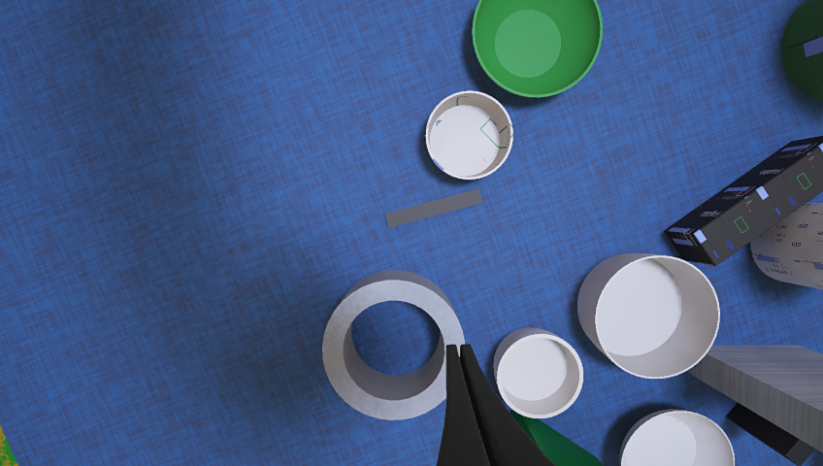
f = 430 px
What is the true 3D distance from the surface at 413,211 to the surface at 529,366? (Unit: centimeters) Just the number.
16

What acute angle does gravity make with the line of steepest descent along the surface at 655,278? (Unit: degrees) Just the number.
90

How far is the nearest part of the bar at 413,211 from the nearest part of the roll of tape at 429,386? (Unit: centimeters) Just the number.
4

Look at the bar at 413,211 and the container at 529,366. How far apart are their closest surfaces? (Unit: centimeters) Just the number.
11

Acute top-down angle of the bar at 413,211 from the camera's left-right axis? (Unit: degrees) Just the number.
15

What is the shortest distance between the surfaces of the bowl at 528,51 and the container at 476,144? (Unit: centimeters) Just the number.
1

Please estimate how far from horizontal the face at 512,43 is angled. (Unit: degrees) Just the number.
0

